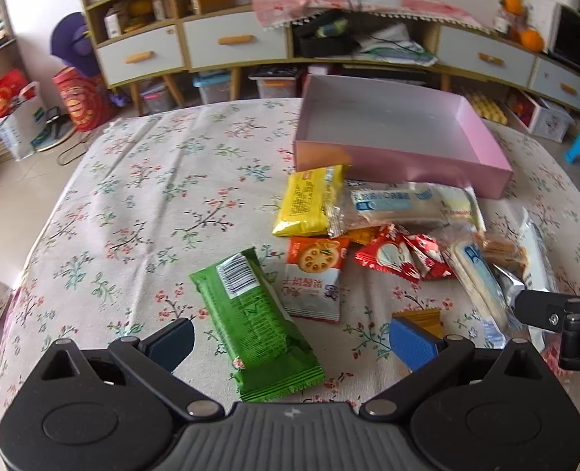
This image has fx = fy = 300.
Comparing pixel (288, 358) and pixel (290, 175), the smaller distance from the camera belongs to pixel (288, 358).
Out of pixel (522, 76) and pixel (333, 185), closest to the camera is pixel (333, 185).
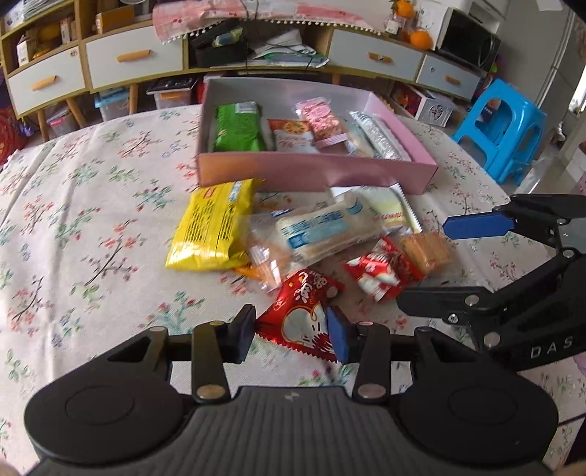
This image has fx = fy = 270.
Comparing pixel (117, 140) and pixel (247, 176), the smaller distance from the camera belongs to pixel (247, 176).
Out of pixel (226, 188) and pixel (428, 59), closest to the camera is pixel (226, 188).
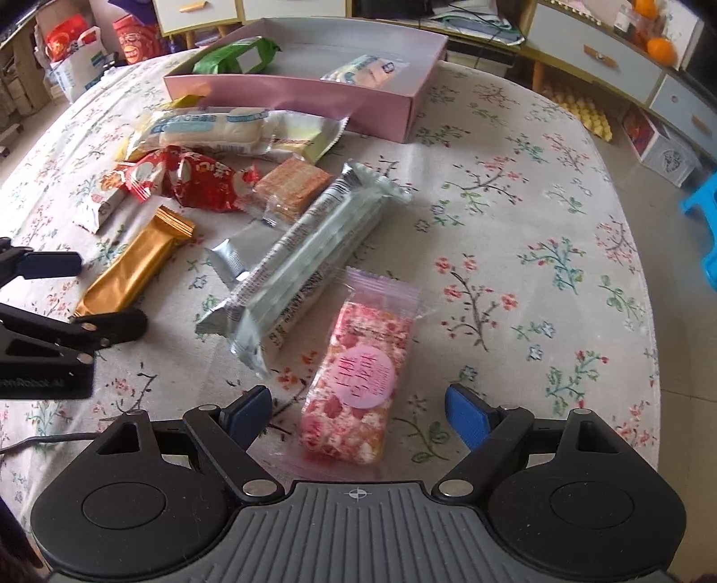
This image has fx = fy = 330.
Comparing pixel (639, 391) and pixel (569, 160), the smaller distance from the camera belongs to pixel (639, 391).
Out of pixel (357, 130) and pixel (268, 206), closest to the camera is pixel (268, 206).
